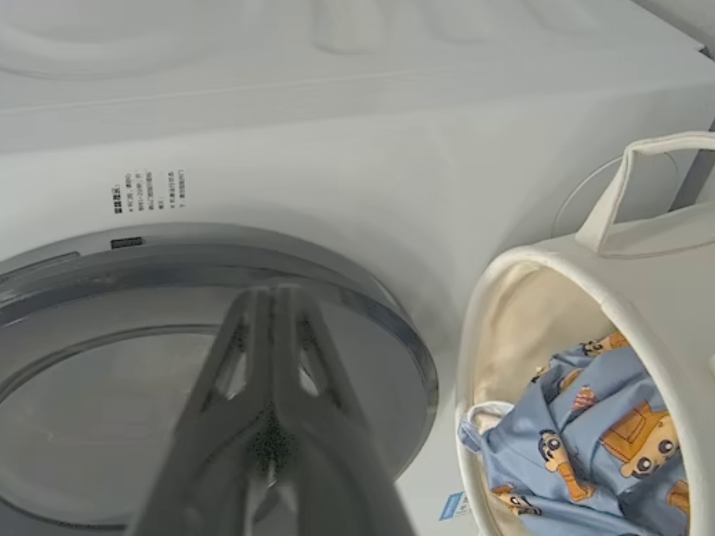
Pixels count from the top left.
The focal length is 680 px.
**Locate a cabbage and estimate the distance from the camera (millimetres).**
cabbage not found

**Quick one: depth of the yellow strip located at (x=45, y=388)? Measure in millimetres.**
no yellow strip in this image

**In this picture, how far from the camera is the spot at (x=245, y=150)? Measure in millimetres.**
418

